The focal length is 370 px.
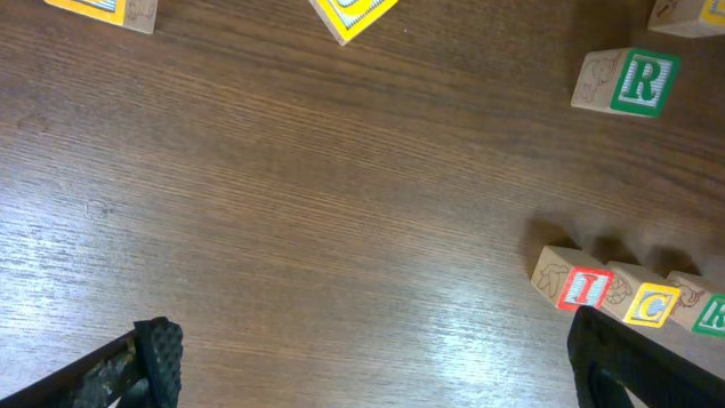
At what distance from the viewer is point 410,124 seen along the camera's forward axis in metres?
0.211

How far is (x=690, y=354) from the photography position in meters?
0.291

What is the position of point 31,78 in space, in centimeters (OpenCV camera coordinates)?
(-16.5, -6.3, 18.4)

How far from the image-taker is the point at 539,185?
232 mm

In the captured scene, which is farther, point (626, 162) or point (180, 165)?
point (626, 162)

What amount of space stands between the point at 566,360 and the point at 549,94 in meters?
0.173

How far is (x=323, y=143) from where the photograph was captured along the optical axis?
210 millimetres

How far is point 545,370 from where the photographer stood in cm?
28.2

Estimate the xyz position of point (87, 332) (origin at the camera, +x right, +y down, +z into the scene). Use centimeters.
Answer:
(-17.3, 8.0, 23.1)

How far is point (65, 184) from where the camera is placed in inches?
7.95

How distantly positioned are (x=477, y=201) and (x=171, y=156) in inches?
7.10

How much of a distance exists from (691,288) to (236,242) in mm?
298

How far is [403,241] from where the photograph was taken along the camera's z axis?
23.4cm

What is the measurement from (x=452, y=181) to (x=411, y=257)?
5.5 cm

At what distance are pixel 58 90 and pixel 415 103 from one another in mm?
185

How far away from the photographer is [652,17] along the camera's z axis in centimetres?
20.4

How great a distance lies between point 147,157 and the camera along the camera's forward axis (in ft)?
0.662

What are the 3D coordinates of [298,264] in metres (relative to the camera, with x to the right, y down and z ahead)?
(-0.040, 0.038, 0.232)

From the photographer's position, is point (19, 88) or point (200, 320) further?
point (200, 320)

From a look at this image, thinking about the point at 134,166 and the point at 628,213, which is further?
the point at 628,213

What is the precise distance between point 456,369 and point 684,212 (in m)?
0.192
